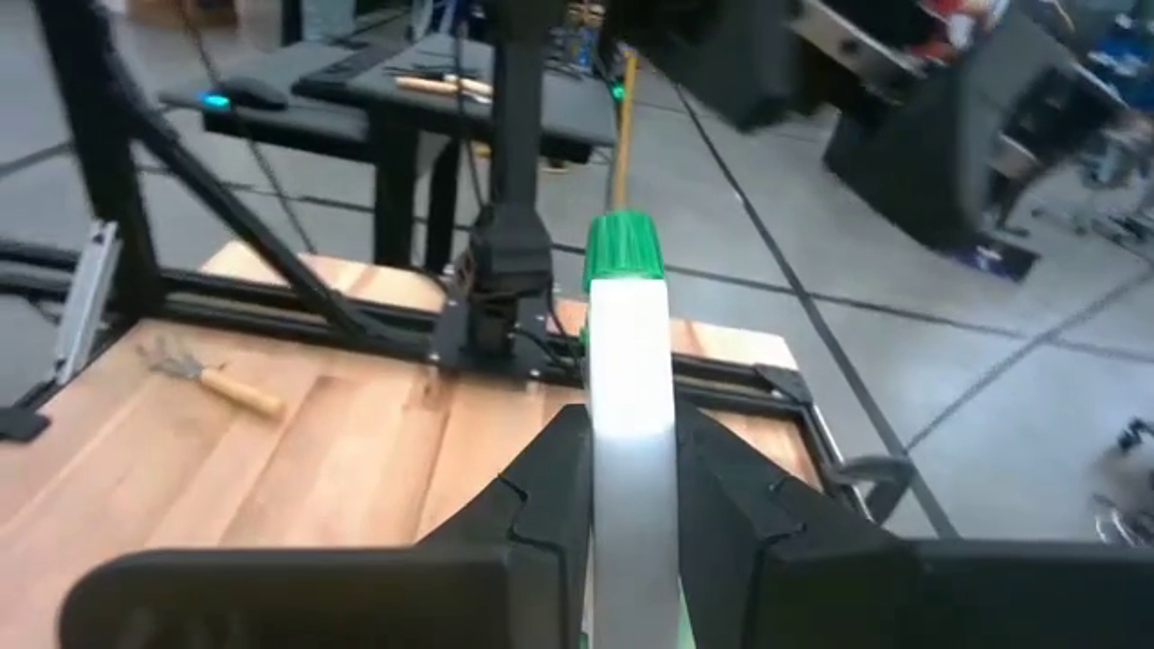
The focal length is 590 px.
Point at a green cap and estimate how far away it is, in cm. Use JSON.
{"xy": [622, 246], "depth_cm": 10.8}
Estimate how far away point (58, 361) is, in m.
0.53
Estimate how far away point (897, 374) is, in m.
2.60
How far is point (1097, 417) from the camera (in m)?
2.60
